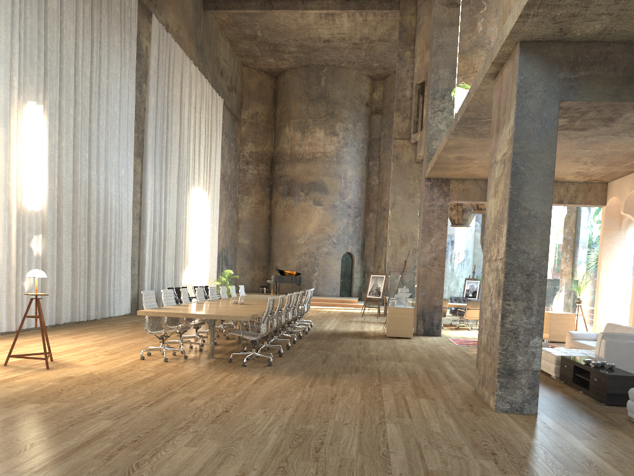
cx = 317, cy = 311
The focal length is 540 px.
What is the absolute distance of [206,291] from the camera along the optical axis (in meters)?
19.6

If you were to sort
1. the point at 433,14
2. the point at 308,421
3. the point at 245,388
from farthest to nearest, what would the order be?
the point at 433,14, the point at 245,388, the point at 308,421

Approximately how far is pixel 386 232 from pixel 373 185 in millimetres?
2816

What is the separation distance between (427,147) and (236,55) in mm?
16278

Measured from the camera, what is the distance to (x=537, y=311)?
18.8 ft

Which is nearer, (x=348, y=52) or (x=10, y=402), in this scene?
(x=10, y=402)

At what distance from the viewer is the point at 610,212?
12.9m

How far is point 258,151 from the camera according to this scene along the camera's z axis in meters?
27.8

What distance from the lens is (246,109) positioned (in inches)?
1073

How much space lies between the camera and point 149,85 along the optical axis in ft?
51.7

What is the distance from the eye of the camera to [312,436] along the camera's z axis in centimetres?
465

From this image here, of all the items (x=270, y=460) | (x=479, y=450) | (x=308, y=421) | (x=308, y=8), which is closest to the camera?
(x=270, y=460)

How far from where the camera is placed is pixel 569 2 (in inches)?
188

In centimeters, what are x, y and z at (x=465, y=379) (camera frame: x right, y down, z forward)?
(210, 96, 768)

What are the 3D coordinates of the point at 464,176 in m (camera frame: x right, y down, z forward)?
(3.46, -3.18, 12.81)

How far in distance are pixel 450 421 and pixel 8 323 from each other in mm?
8513

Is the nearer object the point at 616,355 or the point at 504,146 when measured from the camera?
the point at 504,146

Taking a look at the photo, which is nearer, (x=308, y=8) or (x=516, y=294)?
(x=516, y=294)

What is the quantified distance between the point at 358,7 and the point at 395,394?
1828 cm

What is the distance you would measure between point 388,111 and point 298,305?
18815 millimetres

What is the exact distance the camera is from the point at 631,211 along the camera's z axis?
11966mm

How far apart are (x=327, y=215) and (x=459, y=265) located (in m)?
6.96

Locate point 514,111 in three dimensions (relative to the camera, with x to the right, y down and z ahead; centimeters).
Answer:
(204, -207, 563)
